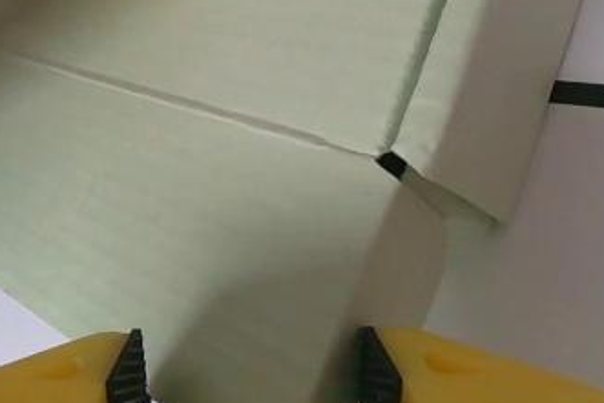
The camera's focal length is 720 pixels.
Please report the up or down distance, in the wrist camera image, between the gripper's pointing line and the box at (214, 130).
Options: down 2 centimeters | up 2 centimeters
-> up 2 centimeters
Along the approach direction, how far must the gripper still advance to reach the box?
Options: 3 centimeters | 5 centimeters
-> 3 centimeters
